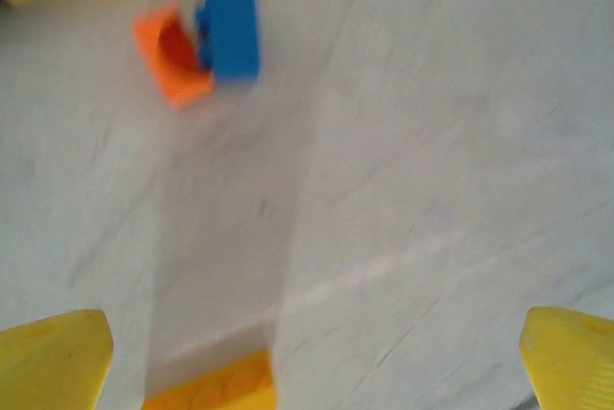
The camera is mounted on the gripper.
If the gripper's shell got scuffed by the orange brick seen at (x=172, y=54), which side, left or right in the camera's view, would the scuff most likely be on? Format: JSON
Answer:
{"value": "left"}
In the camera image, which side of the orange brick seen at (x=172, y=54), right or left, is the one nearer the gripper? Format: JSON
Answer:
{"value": "right"}
